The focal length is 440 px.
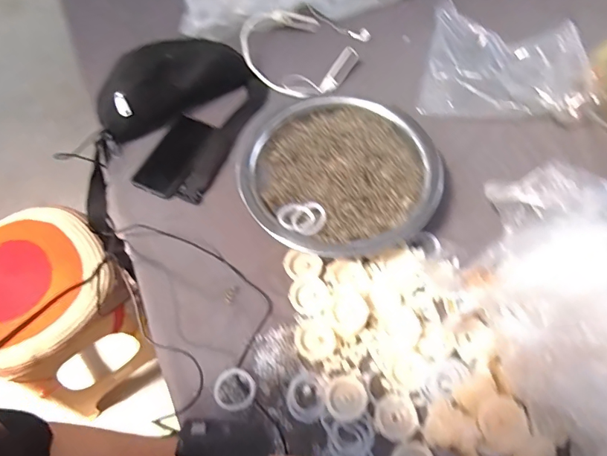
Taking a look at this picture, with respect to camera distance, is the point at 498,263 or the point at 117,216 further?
the point at 117,216

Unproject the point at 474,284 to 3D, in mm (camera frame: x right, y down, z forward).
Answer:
(240, 79, 617)

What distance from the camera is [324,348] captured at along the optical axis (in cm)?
60.3

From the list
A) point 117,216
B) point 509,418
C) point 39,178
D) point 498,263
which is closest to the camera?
point 509,418

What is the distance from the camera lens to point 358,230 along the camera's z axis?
65.5 cm

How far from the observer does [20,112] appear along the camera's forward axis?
1.735 m

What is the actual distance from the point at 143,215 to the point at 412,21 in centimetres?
68.4

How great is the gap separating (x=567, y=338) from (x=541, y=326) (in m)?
0.035

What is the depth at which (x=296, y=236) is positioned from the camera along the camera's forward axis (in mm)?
635

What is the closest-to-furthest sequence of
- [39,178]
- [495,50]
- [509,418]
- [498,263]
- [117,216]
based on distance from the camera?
[509,418], [498,263], [117,216], [495,50], [39,178]

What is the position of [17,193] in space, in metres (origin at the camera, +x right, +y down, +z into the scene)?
(-1.063, -0.126, 1.628)

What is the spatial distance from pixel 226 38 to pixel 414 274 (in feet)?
2.020

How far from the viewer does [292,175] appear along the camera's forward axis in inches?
29.05

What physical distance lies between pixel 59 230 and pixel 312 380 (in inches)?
24.97

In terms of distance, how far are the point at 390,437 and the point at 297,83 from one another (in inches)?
24.79

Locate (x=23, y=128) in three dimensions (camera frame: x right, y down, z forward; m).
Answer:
(-1.086, -0.386, 1.705)

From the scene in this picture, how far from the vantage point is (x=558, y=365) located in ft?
1.656

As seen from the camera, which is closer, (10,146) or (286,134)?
(286,134)

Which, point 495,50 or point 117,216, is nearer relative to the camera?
point 117,216

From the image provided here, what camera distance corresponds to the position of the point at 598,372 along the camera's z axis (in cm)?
47.7

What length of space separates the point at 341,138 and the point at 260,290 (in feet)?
0.908

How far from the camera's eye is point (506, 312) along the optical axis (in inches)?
21.83

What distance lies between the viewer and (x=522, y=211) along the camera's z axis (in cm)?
62.8
